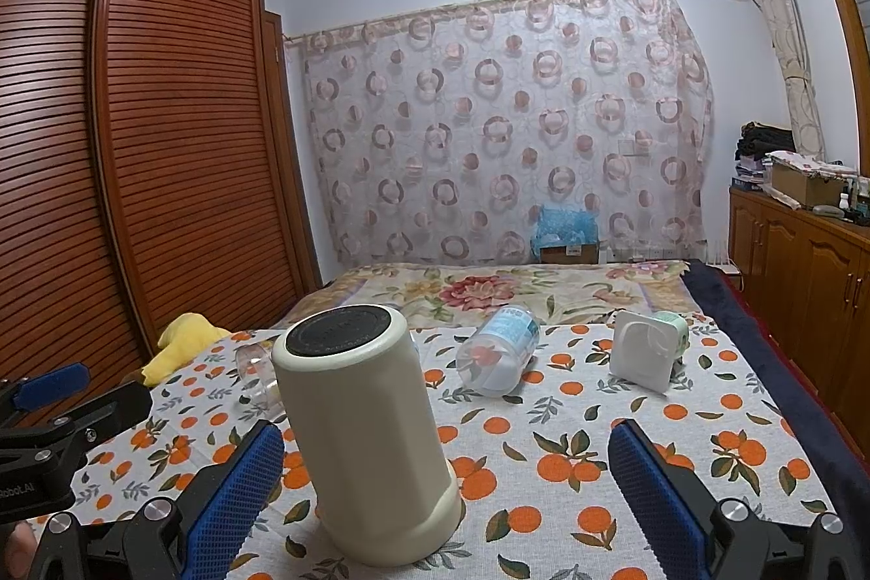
Is the plastic bottle at column 493, row 357 more than 2.9 cm wide, edge to edge?

Yes.

The plastic bottle at column 493, row 357 length?

Roughly 9.0 cm.

Need depth of the plastic bottle at column 493, row 357 from the camera.

Roughly 33.3 cm.

How far does the camera sit from the cream tumbler?

Roughly 16.4 cm.

